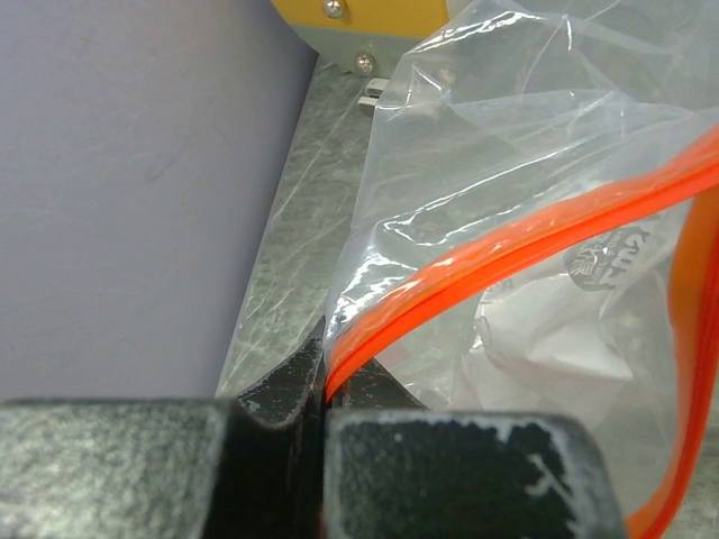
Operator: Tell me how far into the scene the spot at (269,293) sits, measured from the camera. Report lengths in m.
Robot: About 0.518 m from the camera.
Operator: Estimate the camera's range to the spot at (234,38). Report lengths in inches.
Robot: The camera is 20.2 in from the spot at (234,38).
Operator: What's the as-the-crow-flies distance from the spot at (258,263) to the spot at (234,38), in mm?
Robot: It's about 267 mm.
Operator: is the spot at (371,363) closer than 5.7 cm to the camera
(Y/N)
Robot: N.
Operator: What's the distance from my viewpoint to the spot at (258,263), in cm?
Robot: Estimated at 54.1 cm.
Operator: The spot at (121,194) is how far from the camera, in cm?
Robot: Maybe 41.1 cm.
